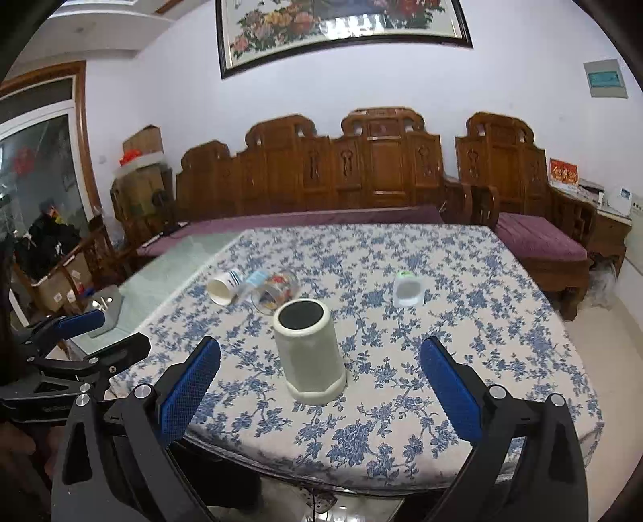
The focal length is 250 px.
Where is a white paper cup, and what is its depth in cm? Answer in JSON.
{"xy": [222, 288], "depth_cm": 54.6}
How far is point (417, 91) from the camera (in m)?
1.158
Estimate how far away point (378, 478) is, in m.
0.210
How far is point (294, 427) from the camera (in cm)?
28.3
